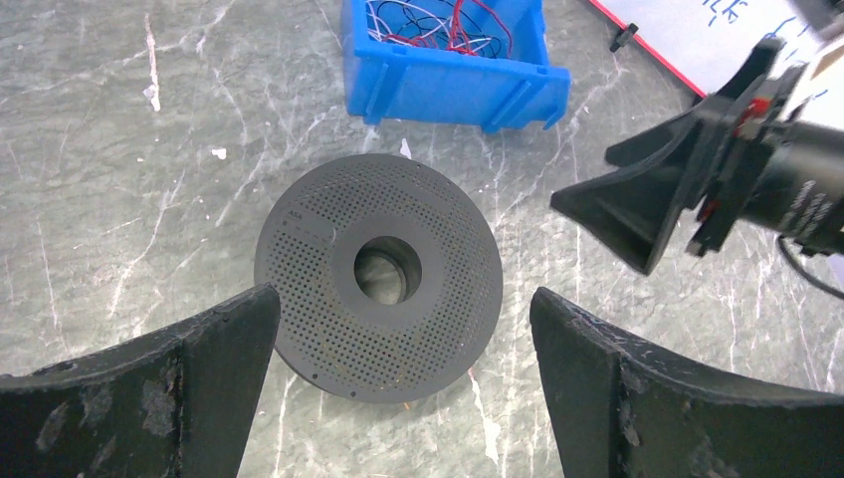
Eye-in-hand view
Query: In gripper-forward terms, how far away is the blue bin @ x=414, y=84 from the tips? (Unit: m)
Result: Around 0.280 meters
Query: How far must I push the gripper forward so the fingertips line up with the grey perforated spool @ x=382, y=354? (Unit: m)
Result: Around 0.055 meters
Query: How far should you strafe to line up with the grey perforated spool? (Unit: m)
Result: 0.023 meters left
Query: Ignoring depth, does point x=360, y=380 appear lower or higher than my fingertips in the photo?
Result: Lower
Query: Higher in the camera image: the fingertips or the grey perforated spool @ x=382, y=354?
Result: The fingertips
